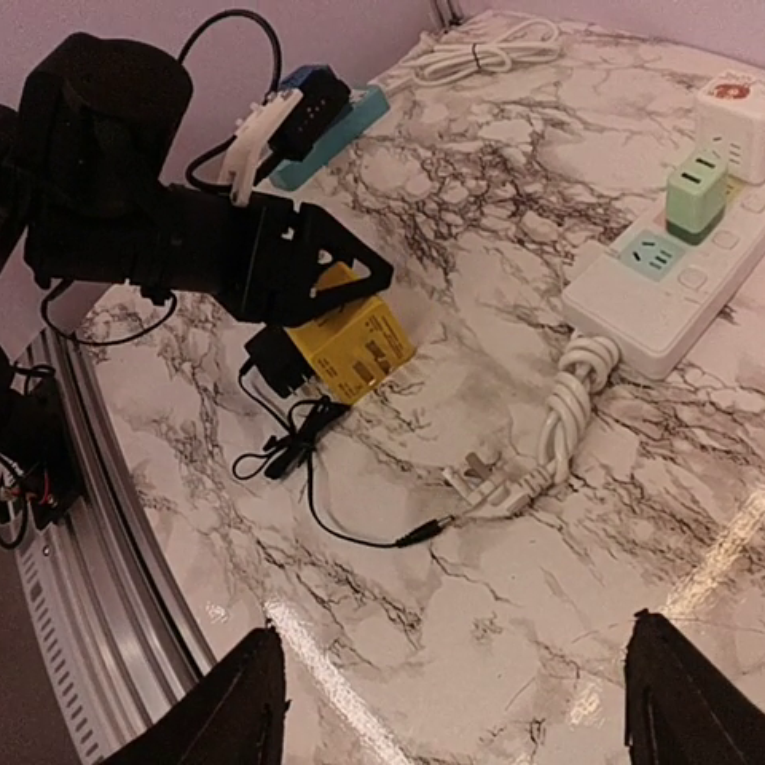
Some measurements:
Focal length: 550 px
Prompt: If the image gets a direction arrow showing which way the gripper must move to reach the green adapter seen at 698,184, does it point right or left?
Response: Right.

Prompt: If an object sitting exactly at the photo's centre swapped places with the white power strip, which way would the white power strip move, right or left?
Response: Left.

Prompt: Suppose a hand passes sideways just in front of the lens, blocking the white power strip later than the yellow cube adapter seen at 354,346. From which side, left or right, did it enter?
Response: Left.

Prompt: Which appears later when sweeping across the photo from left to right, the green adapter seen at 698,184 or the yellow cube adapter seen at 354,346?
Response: The green adapter.

